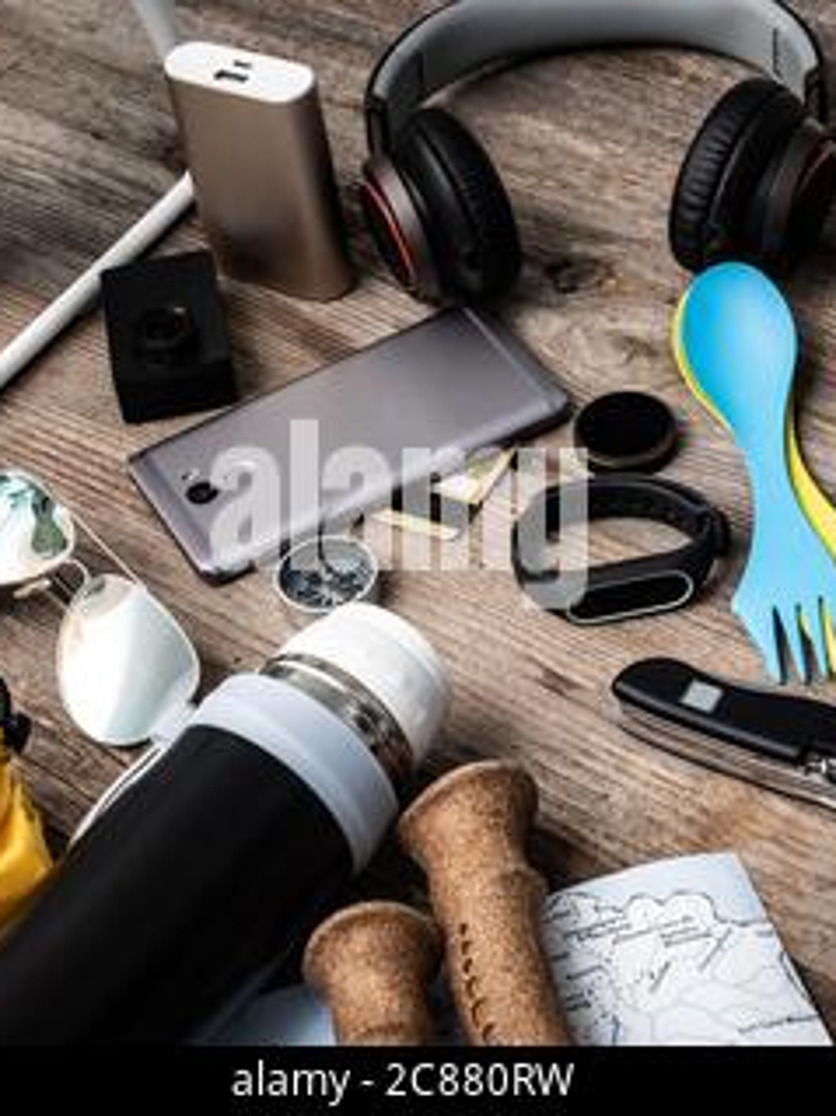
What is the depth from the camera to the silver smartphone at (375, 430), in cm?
105.8
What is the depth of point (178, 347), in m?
1.096
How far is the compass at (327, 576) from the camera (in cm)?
100.4
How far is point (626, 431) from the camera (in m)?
1.030
